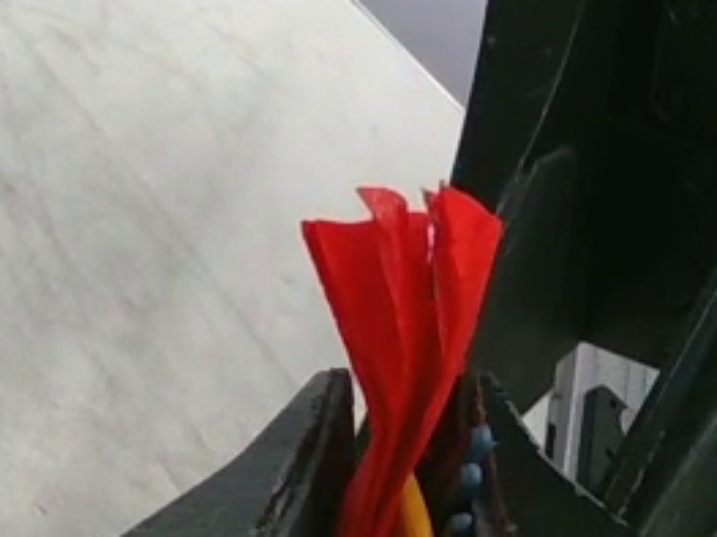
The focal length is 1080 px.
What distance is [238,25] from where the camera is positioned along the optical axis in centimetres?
56.8

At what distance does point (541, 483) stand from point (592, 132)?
10.8cm

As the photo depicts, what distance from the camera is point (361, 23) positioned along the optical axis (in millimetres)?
657

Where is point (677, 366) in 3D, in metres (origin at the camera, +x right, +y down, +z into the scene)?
(0.046, 0.014, 0.153)

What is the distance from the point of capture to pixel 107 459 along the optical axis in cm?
38.4

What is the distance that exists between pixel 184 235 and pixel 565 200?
11.64 inches

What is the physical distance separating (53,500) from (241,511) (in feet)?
0.946

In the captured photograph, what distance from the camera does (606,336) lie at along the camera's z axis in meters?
0.216

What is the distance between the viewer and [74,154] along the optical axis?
0.446 m

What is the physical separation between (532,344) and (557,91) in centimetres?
4.7

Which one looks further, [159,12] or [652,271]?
[159,12]

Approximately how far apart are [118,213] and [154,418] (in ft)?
0.294

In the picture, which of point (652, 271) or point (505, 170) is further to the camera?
point (652, 271)

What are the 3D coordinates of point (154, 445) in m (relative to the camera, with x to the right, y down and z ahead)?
(-0.074, 0.065, 0.401)

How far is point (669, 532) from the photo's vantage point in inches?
5.97

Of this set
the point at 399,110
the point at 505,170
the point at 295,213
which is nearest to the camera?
the point at 505,170

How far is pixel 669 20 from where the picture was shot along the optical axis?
18.7 cm

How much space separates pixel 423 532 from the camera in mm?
101

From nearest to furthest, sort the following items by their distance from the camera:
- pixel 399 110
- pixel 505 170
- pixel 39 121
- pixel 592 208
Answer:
pixel 505 170
pixel 592 208
pixel 39 121
pixel 399 110

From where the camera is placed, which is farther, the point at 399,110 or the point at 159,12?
the point at 399,110

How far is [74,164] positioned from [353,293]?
352 mm

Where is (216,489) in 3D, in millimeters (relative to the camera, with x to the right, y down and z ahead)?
(-13, 20, 101)

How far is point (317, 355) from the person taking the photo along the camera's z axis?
486mm
